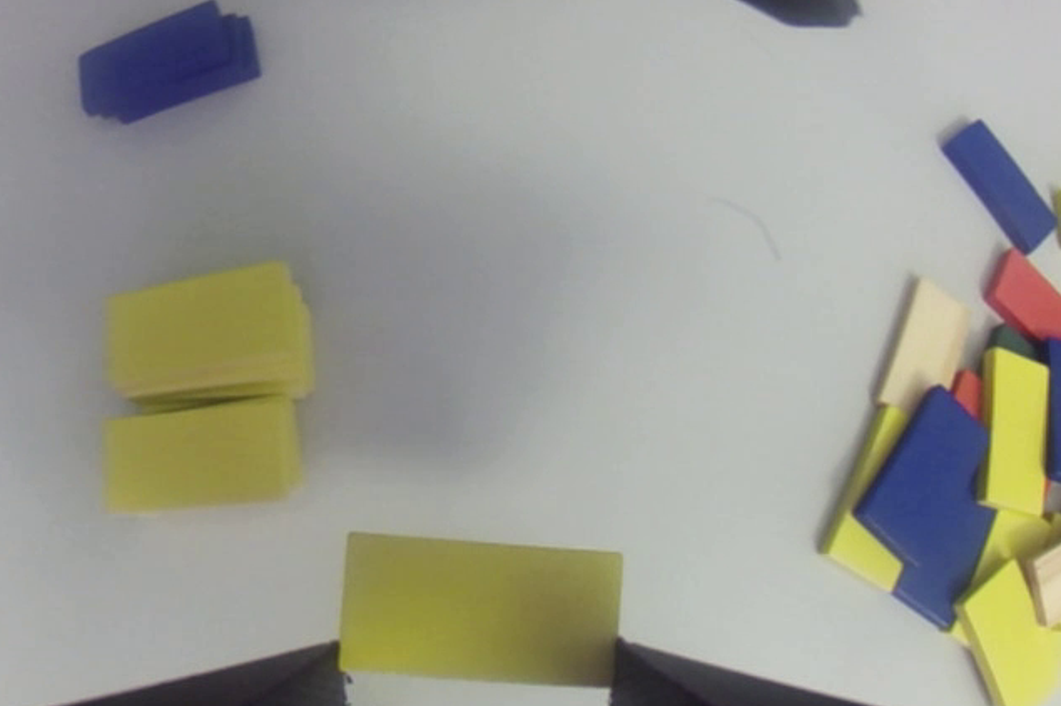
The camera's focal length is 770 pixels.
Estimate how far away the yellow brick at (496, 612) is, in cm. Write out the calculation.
Actual size ≈ 5.1 cm
Endpoints: (343, 601), (617, 622)
Size in pixels = √((617 − 343)² + (622 − 601)²) = 275 px
Depth = focal length × actual size ÷ size in pixels = 770 × 5.1 ÷ 275 = 14.3 cm
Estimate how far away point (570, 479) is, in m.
0.17
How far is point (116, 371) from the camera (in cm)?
15.0
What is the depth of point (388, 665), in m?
0.14
